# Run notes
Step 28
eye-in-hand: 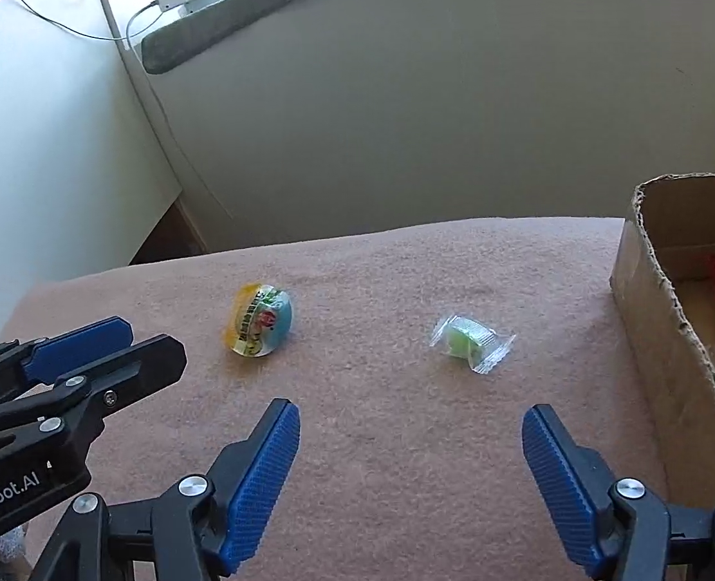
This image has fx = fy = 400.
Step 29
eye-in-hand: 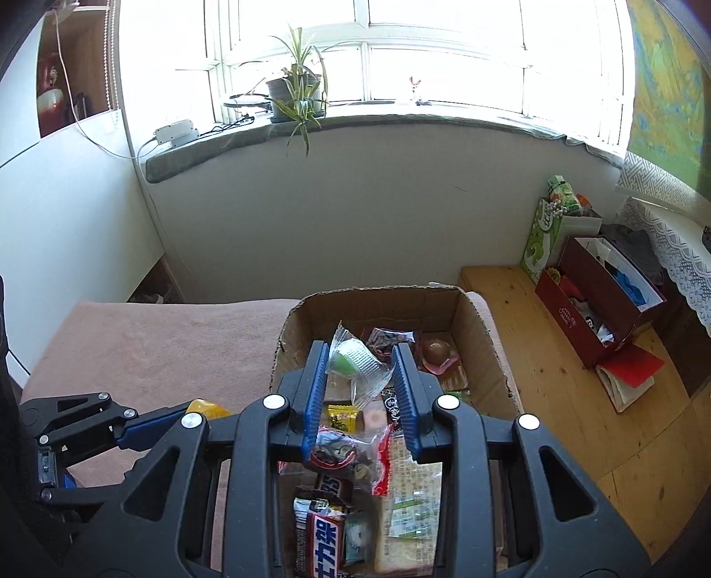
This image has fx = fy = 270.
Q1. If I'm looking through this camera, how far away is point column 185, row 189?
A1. approximately 62.8 centimeters

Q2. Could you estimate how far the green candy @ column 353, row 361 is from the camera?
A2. approximately 11.2 centimeters

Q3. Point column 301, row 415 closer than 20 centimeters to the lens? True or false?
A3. true

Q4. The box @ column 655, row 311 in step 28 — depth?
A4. approximately 10.4 centimeters

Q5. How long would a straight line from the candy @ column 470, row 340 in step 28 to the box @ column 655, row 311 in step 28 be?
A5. approximately 7.6 centimeters

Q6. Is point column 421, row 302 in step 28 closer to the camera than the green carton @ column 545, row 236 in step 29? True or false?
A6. true

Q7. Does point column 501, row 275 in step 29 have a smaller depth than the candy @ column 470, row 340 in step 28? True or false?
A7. false

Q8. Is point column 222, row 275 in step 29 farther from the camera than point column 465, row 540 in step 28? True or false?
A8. true

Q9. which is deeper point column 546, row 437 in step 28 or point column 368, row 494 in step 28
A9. point column 368, row 494 in step 28

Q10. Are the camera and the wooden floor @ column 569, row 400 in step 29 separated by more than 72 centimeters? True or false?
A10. false

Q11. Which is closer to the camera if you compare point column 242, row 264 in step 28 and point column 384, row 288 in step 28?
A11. point column 384, row 288 in step 28

